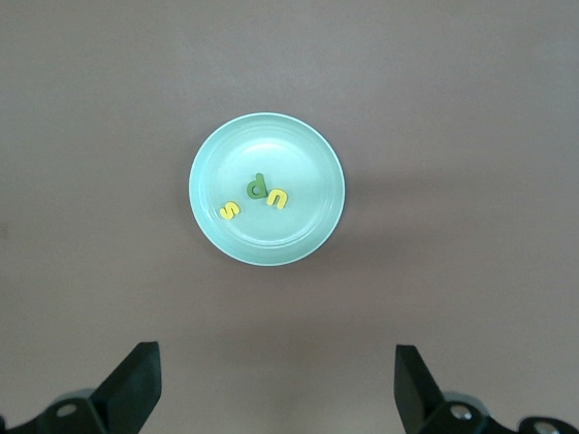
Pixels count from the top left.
Query: What's the distance to the surface at x=143, y=20 from the camera position?
Result: 49.8 centimetres
Query: What's the distance to the surface at x=479, y=122 from the camera position?
Result: 50.3 centimetres
Query: What's the distance to the surface at x=366, y=92 from the camera position?
Result: 50.3 centimetres
Query: What's the distance to the surface at x=168, y=189 from the camera position?
Result: 54.3 centimetres
